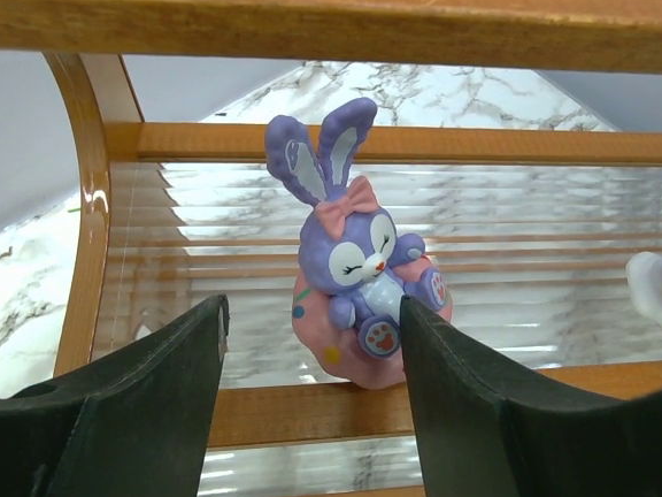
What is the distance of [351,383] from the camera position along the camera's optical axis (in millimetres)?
168

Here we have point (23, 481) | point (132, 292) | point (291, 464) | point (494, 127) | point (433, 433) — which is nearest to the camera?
point (23, 481)

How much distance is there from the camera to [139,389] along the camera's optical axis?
0.275 feet

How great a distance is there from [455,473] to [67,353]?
0.126m

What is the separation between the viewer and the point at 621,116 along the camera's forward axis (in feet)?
1.658

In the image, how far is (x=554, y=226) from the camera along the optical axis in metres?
0.408

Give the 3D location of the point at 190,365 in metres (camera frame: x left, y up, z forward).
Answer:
(0.035, -0.029, 0.112)

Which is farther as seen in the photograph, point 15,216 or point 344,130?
point 15,216

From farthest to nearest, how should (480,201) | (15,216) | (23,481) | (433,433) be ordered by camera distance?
(480,201) → (15,216) → (433,433) → (23,481)

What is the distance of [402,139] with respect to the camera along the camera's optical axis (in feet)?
0.733

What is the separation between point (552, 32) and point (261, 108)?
0.402m

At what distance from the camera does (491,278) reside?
37.6 cm

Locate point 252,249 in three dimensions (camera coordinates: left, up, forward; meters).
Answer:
(0.057, 0.000, 0.328)

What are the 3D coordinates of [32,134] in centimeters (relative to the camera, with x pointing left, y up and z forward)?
(21.3, 8.2, 31.9)

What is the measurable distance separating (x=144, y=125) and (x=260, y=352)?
0.181 metres

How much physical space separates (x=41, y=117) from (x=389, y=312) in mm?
299

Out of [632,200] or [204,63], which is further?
[632,200]

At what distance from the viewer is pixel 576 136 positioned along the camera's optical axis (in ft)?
0.782

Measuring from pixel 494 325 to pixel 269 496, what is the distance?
0.209m

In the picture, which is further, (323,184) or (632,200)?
(632,200)

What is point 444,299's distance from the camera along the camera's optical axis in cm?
16.5

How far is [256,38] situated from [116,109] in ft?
0.457

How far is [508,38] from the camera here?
63mm
